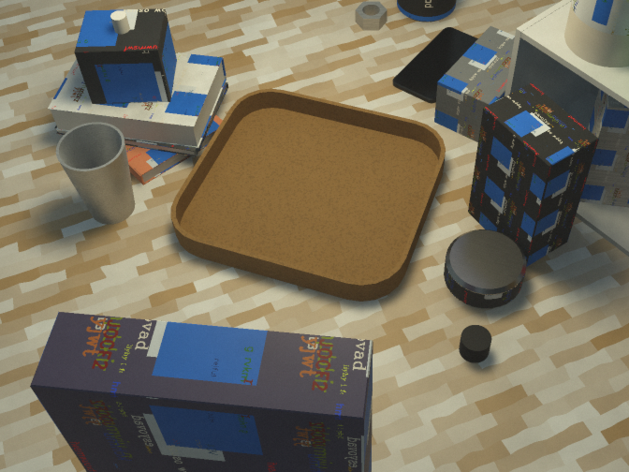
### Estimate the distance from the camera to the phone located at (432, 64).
111.5 cm

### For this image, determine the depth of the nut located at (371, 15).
116.4 cm

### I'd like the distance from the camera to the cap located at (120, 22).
95.6 cm

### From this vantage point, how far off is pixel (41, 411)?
84.0 cm

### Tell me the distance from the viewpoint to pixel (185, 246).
94.7 cm

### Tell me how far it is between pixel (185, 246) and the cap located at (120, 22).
26.3 cm

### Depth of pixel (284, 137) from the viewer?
105.2 cm

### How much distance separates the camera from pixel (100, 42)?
96.2 cm

